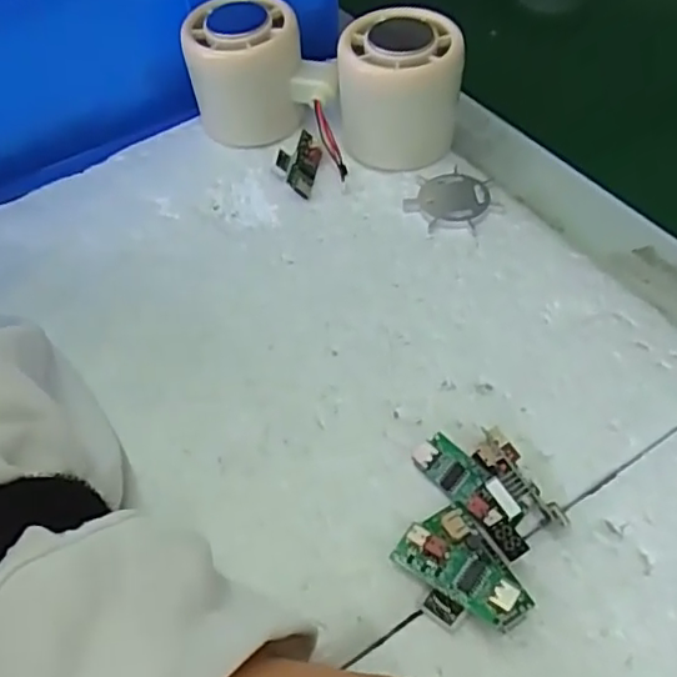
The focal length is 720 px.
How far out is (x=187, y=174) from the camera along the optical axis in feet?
1.162

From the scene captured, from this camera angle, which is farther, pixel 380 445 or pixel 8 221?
pixel 8 221

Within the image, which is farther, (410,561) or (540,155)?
(540,155)

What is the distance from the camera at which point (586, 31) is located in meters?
0.542

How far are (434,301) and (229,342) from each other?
0.085 metres

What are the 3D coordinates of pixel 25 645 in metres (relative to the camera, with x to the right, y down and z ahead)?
(-0.068, 0.067, 0.158)

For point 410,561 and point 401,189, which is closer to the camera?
point 410,561

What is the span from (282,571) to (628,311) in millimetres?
165

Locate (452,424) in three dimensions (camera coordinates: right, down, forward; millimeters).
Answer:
(41, 31, 264)

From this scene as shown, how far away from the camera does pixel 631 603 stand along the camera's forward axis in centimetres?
22.7

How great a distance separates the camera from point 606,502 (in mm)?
246

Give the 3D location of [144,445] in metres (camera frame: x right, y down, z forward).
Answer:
(-0.071, 0.039, 0.265)

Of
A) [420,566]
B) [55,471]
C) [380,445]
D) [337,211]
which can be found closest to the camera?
[55,471]

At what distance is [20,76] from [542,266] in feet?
0.823

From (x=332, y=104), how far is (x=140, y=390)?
16.5 centimetres

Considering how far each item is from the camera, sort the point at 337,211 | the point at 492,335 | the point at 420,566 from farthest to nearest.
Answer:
1. the point at 337,211
2. the point at 492,335
3. the point at 420,566

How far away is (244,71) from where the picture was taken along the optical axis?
327mm

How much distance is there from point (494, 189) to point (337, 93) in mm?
87

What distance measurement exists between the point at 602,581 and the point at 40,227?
0.922 ft

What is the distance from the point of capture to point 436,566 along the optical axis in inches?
8.89

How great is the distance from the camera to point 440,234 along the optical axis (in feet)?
1.035

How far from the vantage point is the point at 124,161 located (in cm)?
36.3

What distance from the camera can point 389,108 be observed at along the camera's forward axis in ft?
1.063
